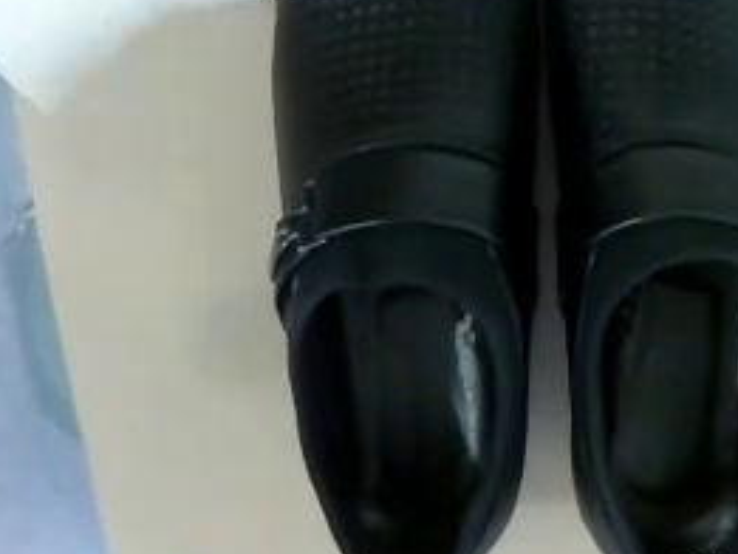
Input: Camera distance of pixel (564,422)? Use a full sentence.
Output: Pixel (564,422) is at a depth of 0.387 meters.
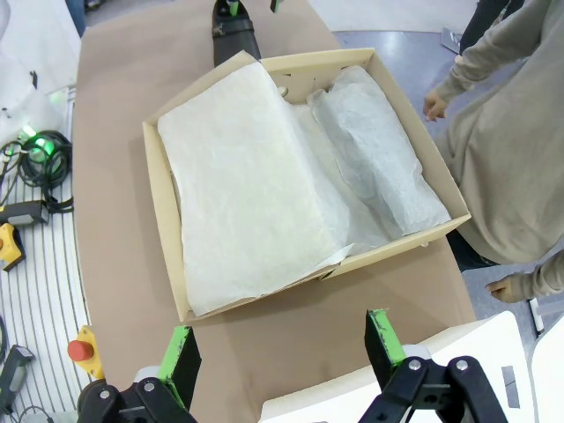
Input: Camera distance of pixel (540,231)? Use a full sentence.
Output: Pixel (540,231) is at a depth of 0.463 meters.
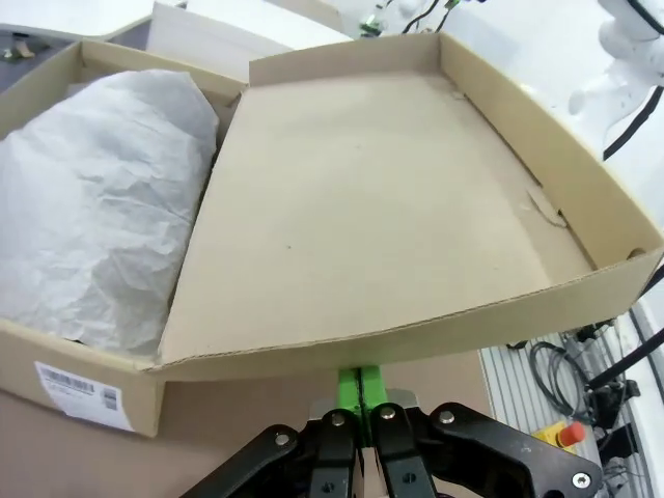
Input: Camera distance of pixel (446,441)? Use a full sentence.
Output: Pixel (446,441) is at a depth of 0.087 meters.
